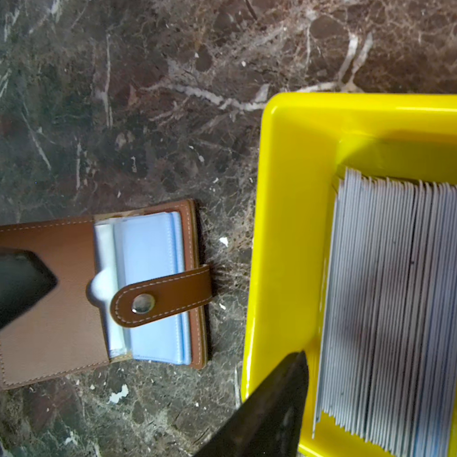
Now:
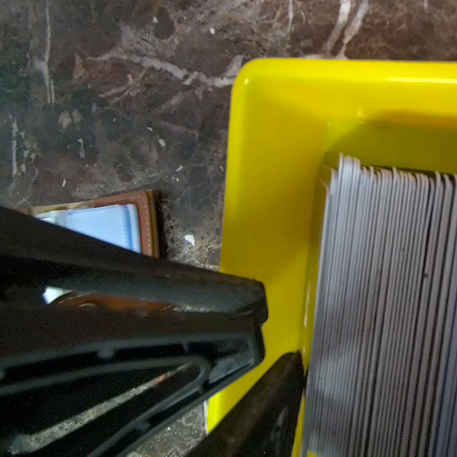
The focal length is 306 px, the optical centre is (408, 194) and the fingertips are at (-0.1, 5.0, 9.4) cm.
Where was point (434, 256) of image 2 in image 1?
[418, 247]
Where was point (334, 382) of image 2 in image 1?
[342, 351]
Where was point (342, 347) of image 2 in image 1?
[348, 322]
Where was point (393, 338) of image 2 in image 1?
[388, 313]
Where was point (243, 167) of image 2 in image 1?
[271, 180]
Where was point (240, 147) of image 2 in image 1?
[268, 164]
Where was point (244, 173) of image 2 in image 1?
[271, 185]
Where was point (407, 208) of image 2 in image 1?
[397, 210]
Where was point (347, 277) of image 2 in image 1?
[352, 266]
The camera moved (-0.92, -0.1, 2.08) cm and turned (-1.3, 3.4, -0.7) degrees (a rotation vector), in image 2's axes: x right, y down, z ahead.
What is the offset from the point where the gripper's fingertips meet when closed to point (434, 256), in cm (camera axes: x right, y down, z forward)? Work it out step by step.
Same point in image 1: (418, 247)
Lens distortion: small
With the camera's turn undone = (418, 247) rotated by (1.3, -3.4, 0.7) degrees = (399, 240)
Parallax in x = 399 - 434 = -35 px
Pixels from centre = 399 - 408 = -9 px
Depth = (focal length · move right - pixels from centre · move ahead) / parallax = (306 · (-0.92) - (-9) · 2.08) / (-35) = (-281.52 - (-18.72)) / (-35) = -262.8 / (-35) = 7.5 cm
Right of the camera = (x - centre x) · depth / focal length = (434 - 408) · 7.5 / 306 = 0.6 cm
Down from the camera = (y - centre y) · depth / focal length = (256 - 194) · 7.5 / 306 = 1.5 cm
From the fingertips = (right, down, depth) - fingertips = (0.6, 1.5, 7.5) - (-0.1, 5.0, 9.4) = (0.7, -3.5, -1.9) cm
If I closed now, would that point be between the fingertips? no
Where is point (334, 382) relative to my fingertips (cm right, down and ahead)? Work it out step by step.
Same point in image 1: (342, 351)
Lens distortion: small
With the camera's turn undone = (342, 351) rotated by (1.3, -3.4, 0.7) degrees = (322, 344)
Parallax in y = 344 - 382 = -38 px
Pixels from centre = 344 - 194 = 150 px
Depth = (focal length · move down - pixels from centre · move ahead) / parallax = (306 · (-0.1) - 150 · 2.08) / (-38) = (-30.6 - 312) / (-38) = -342.6 / (-38) = 9.0 cm
Right of the camera ≈ -2.2 cm
Down from the camera ≈ 5.2 cm
From the fingertips = (right, down, depth) - fingertips = (-2.2, 5.2, 9.0) - (-0.1, 5.0, 9.4) = (-2.1, 0.2, -0.4) cm
If I closed now, would that point be between the fingertips? maybe
